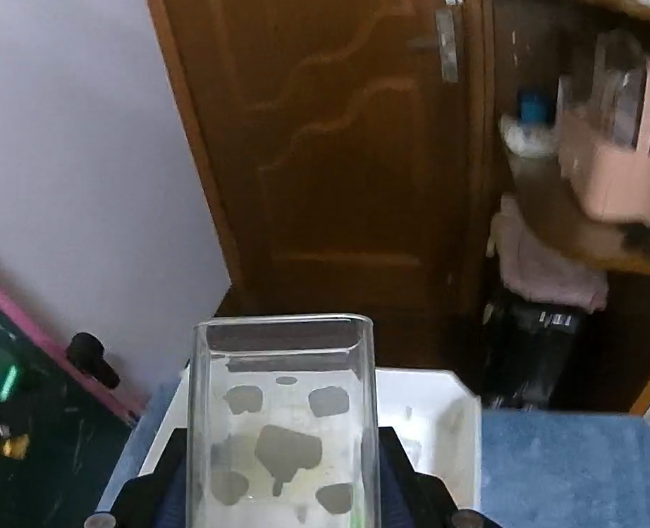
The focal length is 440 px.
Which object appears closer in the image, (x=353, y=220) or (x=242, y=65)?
(x=242, y=65)

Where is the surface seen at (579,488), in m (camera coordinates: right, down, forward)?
(0.281, 0.225, 0.361)

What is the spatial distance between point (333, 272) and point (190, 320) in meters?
0.518

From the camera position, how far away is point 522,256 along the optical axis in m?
0.952

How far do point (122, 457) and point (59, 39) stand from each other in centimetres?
87.1

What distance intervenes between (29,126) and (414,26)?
90.5cm

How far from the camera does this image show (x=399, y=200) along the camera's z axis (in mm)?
1294

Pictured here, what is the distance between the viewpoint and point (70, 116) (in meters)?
0.813

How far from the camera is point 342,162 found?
1.263 meters

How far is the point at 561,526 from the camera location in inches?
13.14

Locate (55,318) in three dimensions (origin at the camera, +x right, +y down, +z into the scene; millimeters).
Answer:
(-572, 102, 795)

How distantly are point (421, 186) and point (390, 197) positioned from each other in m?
0.103

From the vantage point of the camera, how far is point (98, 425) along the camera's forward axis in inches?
22.58

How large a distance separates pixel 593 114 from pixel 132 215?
1.075m

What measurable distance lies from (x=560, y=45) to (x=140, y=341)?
1.351 m

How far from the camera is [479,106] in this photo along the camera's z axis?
3.404 ft

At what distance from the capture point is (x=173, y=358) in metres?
1.257

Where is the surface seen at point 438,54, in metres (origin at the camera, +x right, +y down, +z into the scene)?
(0.295, -0.539, 0.995)

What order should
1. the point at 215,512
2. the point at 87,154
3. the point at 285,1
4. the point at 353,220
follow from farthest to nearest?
the point at 353,220 > the point at 285,1 > the point at 87,154 > the point at 215,512

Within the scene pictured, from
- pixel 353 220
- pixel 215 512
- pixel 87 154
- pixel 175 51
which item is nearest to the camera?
pixel 215 512

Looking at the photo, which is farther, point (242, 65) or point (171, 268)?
point (171, 268)

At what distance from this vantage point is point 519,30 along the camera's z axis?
2.892ft

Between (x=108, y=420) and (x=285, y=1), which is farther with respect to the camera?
(x=285, y=1)
